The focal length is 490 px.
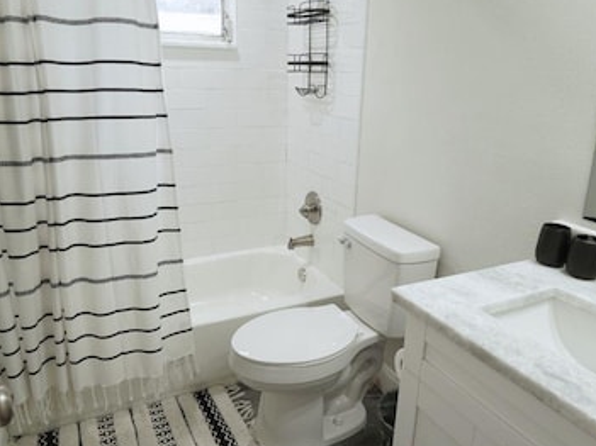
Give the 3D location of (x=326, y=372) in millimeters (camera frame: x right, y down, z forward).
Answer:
(109, 544, 1769)

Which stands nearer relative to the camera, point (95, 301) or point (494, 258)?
point (494, 258)

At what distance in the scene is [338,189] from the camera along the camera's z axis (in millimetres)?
2464

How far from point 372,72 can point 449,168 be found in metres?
0.61

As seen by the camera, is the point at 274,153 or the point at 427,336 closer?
the point at 427,336

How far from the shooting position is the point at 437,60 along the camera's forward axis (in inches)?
68.0

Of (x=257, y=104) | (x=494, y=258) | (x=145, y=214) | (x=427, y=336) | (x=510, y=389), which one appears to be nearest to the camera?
(x=510, y=389)

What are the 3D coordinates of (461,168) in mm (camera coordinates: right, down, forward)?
(572, -189, 1685)

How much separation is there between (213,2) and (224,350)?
1.88 metres

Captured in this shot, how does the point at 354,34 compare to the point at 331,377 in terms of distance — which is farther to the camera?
the point at 354,34

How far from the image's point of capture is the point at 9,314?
178cm

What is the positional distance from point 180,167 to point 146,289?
3.36 feet

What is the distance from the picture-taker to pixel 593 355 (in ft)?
3.75

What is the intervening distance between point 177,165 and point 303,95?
806 mm

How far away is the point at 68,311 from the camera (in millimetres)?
1879

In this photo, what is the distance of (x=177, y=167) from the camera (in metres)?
2.80

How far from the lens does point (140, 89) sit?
178cm

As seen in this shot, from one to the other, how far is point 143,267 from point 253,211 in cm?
120

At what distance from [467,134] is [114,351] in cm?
158

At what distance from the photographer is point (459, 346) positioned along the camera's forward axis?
3.45 feet

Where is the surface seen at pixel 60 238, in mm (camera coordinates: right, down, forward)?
(-851, 56, 1801)

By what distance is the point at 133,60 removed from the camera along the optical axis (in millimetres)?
1745

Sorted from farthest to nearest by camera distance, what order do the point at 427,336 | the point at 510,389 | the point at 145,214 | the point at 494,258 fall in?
the point at 145,214 → the point at 494,258 → the point at 427,336 → the point at 510,389
